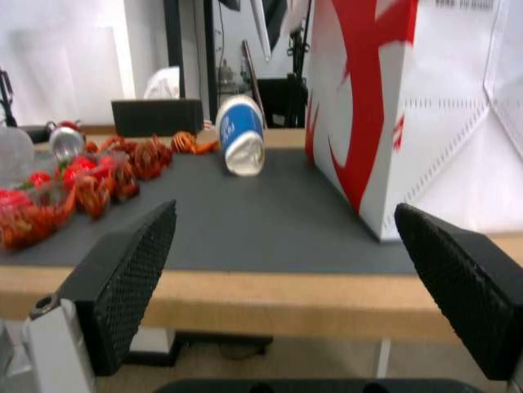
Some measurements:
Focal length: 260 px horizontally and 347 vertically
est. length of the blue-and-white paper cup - 13 cm
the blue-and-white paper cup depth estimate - 45 cm
